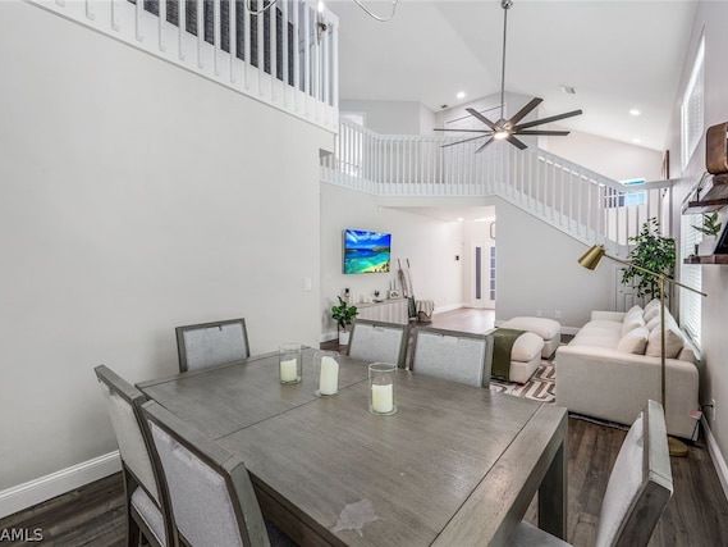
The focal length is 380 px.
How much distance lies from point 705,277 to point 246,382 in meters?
3.48

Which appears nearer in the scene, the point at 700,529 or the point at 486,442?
the point at 486,442

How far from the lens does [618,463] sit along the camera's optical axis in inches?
43.2

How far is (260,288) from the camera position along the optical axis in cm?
330

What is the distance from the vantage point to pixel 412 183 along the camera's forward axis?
7.38 meters

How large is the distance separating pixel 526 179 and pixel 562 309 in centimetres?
247

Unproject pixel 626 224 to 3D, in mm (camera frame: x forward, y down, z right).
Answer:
(6177, -796, 4285)

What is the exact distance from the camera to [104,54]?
2354mm

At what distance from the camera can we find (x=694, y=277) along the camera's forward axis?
148 inches

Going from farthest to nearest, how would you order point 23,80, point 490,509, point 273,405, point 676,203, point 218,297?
1. point 676,203
2. point 218,297
3. point 23,80
4. point 273,405
5. point 490,509

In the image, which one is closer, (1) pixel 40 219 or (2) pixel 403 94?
(1) pixel 40 219

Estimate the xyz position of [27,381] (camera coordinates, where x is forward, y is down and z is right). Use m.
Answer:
(2.07, 0.59, -1.86)

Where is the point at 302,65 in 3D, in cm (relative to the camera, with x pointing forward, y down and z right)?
(385, -212, -63)

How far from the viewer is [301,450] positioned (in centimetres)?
126

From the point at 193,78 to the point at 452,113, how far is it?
24.3 feet

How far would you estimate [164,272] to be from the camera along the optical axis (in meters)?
2.64

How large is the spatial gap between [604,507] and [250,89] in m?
3.46

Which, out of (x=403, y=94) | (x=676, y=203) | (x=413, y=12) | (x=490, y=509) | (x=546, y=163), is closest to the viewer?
(x=490, y=509)

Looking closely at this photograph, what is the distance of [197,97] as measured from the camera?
2.83 metres

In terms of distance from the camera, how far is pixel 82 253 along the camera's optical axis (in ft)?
7.39

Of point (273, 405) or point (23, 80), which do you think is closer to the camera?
point (273, 405)

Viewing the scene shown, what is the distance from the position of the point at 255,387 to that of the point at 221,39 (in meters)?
2.78

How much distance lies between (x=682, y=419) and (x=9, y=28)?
4.90 meters
